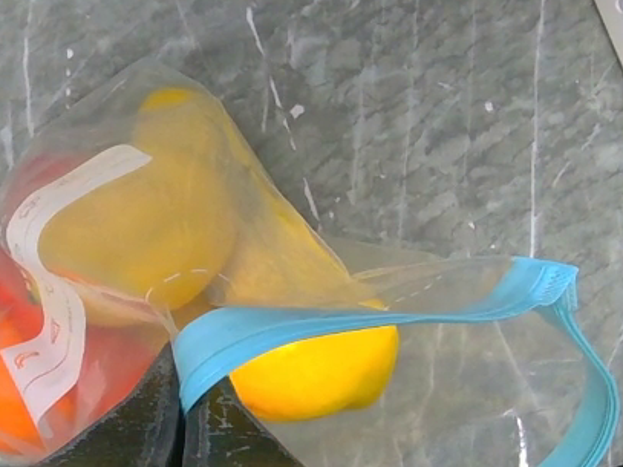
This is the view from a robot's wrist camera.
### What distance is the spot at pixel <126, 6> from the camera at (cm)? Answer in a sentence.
The camera is separated from the spot at pixel <126, 6> by 35.8 centimeters.

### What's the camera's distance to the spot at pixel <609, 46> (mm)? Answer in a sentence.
In this image, the depth of the spot at pixel <609, 46> is roughly 419 millimeters.

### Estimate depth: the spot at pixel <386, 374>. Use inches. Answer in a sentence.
Looking through the camera, the spot at pixel <386, 374> is about 10.6 inches away.

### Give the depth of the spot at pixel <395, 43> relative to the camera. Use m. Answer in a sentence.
In camera coordinates, the spot at pixel <395, 43> has a depth of 0.390 meters.

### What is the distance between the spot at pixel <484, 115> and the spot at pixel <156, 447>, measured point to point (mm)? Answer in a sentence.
Measured point to point, the spot at pixel <484, 115> and the spot at pixel <156, 447> are 350 millimeters apart.

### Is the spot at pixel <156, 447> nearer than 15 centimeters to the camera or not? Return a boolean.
true

